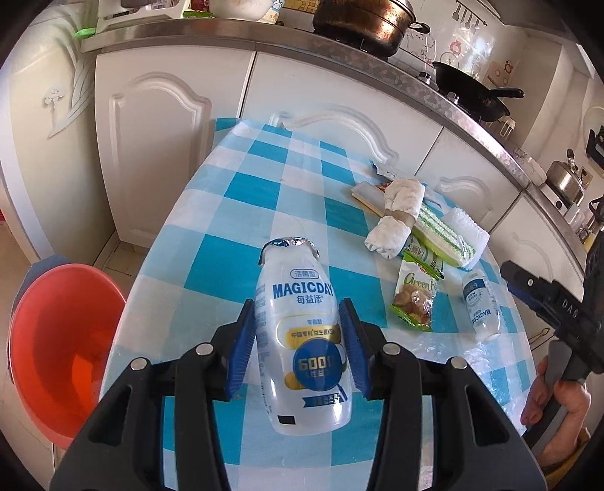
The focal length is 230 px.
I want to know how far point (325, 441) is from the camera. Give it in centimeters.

Roughly 10.8 centimeters.

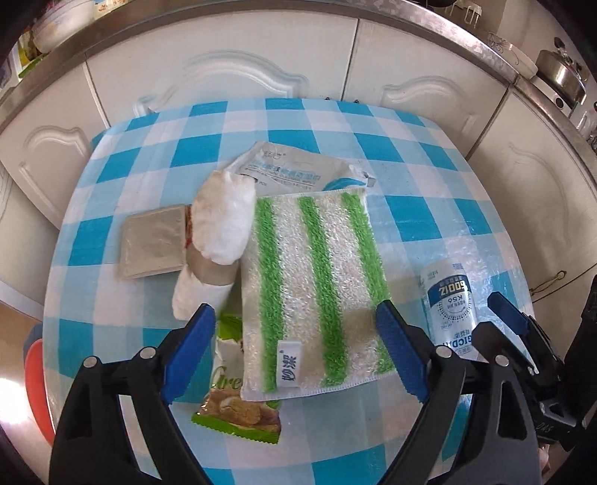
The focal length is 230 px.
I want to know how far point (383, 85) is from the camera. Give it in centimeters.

Roughly 30.5 centimeters.

